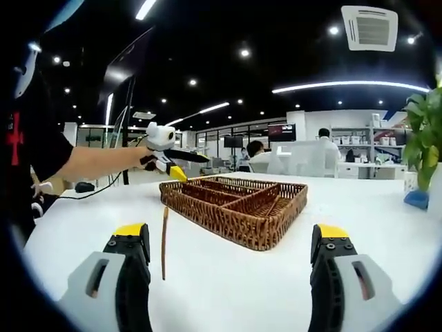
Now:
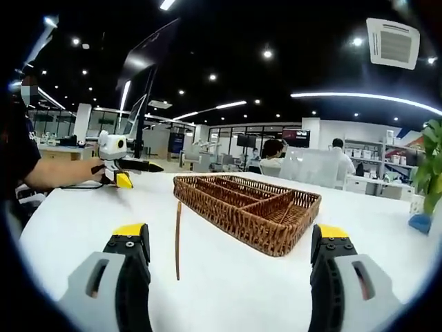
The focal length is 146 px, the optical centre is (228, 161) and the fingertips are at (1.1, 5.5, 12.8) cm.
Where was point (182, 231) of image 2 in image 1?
[168, 235]
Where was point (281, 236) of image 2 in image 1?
[263, 230]
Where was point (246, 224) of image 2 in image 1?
[227, 221]
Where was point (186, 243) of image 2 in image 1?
[172, 244]
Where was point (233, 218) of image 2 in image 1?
[215, 217]
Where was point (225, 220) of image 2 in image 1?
[209, 219]
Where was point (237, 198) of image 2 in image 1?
[221, 197]
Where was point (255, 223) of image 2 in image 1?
[236, 218]
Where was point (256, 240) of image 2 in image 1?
[240, 236]
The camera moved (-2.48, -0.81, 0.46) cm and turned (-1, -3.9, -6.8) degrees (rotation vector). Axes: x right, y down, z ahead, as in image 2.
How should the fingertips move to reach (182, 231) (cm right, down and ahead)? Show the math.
In image 1: (168, 235)
Lens distortion: too large to triangulate
Estimated depth ≈ 22.2 cm
Right of the camera ≈ -7.9 cm
Down from the camera ≈ 12.2 cm
Offset = (right, down, depth) − fingertips = (-7.9, 12.2, 22.2) − (1.1, 5.5, 12.8) = (-9.0, 6.7, 9.4) cm
Would the fingertips close on that exact spot? no
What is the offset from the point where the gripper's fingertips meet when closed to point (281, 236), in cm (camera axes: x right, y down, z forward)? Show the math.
In image 1: (263, 230)
Lens distortion: too large to triangulate
Estimated depth ≈ 16.9 cm
Right of the camera ≈ 7.2 cm
Down from the camera ≈ 10.2 cm
Offset = (right, down, depth) − fingertips = (7.2, 10.2, 16.9) − (1.1, 5.5, 12.8) = (6.1, 4.7, 4.1) cm
Would the fingertips close on that exact spot? no
